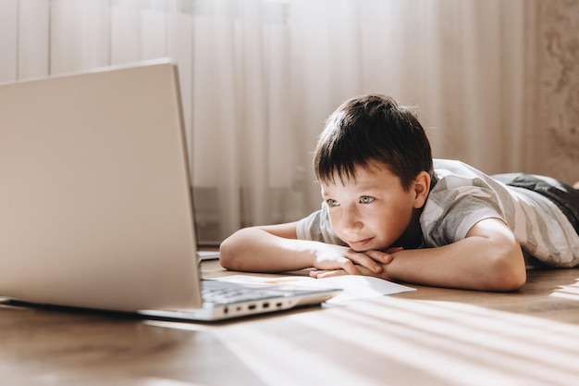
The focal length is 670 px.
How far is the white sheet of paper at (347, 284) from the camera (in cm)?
103.8
